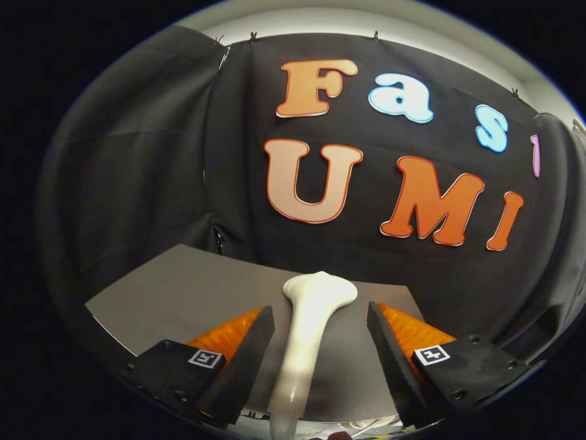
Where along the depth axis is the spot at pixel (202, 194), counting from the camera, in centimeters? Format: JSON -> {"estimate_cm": 78.0}
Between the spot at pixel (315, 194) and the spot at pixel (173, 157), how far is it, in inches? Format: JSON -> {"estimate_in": 21.8}
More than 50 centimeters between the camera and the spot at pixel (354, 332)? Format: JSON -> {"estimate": false}
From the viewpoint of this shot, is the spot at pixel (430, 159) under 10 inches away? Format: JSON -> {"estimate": false}
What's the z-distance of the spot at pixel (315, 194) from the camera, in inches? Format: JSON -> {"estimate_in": 28.0}
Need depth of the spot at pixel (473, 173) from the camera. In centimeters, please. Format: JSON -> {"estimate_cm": 49.3}
